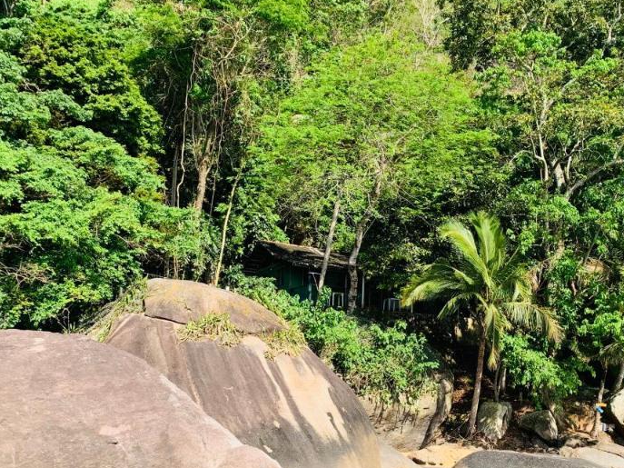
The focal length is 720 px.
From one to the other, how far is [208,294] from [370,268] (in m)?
8.68

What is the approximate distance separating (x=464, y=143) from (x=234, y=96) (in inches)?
245

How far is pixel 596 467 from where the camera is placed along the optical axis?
11.8m

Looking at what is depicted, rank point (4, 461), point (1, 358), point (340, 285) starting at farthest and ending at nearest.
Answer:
point (340, 285)
point (1, 358)
point (4, 461)

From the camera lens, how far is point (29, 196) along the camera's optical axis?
48.5ft

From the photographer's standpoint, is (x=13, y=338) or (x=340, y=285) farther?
(x=340, y=285)

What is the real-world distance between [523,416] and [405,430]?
337 centimetres

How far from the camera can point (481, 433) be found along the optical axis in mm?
17005

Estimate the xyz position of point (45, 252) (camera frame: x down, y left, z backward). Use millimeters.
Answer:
(377, 4952, -14301)

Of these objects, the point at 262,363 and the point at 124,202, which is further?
the point at 124,202

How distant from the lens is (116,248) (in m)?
15.5

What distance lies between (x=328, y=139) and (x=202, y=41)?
4.12m

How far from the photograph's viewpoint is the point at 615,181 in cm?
1821

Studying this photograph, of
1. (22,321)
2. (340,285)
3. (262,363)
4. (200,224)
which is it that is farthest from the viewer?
(340,285)

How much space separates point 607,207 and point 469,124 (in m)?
4.53

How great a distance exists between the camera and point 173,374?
11469 mm

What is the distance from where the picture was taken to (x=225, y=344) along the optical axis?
12.1 metres

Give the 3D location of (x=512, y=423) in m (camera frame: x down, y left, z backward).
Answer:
(4.78, -5.08, -17.59)

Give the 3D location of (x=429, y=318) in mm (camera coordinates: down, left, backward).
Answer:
(2408, -3347, -20331)

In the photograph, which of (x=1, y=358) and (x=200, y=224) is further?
(x=200, y=224)

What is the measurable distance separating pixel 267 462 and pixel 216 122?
13.8 meters

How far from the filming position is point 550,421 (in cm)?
1704

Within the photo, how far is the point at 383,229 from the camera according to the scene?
21.2 m
